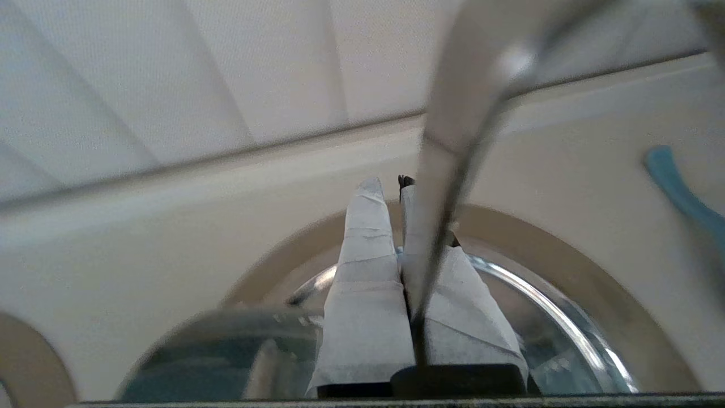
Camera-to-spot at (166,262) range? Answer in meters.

0.277 m

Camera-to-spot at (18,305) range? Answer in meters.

0.269 m

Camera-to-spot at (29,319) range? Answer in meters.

0.263 m

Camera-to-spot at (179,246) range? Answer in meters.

0.284 m

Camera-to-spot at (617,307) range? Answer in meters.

0.232 m

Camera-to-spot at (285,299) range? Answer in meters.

0.247 m

